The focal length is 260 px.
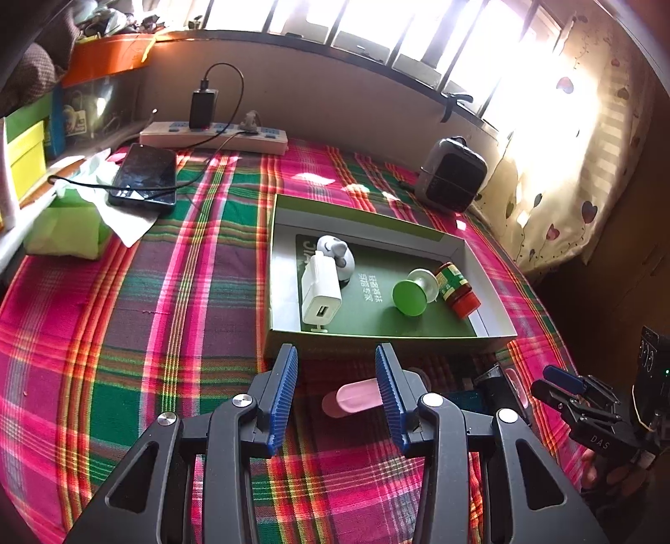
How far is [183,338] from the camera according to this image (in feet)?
0.48

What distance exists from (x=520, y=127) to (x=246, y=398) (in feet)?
2.54

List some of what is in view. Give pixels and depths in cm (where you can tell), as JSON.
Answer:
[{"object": "red-capped bottle", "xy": [457, 289], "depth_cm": 23.9}, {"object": "white round gadget", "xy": [337, 255]}, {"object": "shallow green-and-white tray", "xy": [440, 345], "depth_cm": 18.3}, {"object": "power strip", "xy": [214, 136], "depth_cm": 31.8}, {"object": "white charger", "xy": [320, 293], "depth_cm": 16.4}, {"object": "green spool", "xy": [413, 293], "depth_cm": 21.2}]

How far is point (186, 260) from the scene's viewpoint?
187 mm

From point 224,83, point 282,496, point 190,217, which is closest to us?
point 282,496

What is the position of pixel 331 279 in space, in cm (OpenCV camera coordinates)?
(-0.2, -0.4, 17.7)

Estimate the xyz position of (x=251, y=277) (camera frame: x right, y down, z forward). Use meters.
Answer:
(-0.066, -0.006, 0.199)

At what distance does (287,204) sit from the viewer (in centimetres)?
23.7

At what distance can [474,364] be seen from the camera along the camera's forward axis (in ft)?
0.71

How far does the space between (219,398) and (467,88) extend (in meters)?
0.76

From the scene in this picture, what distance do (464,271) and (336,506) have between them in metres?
0.29

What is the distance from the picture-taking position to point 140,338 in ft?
0.44

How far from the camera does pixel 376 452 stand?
138 mm

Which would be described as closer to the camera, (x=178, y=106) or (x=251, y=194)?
(x=251, y=194)

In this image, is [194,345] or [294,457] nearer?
[294,457]

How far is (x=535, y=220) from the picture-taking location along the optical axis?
521 millimetres

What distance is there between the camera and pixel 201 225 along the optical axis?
0.712 feet

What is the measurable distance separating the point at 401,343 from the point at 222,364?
0.12 meters
